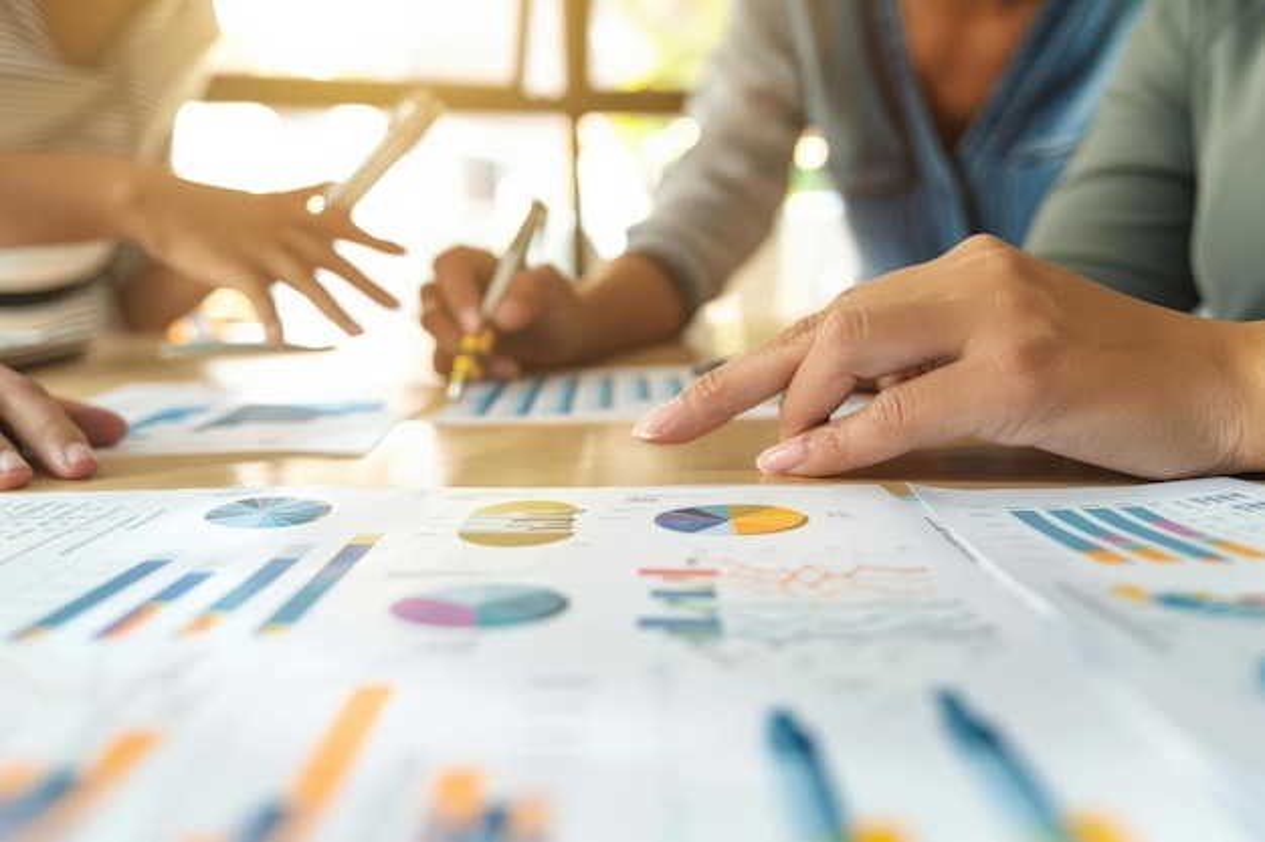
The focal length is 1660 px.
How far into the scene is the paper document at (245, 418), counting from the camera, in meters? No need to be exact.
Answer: 1.10 m.
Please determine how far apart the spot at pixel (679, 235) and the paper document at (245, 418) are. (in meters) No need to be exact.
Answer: 0.55 m.
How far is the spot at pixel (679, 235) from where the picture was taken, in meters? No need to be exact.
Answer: 1.53 m.
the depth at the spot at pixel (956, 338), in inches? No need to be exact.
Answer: 35 in.
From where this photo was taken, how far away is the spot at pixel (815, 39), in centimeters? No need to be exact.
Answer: 152 cm.
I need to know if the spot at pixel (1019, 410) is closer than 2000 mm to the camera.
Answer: Yes.
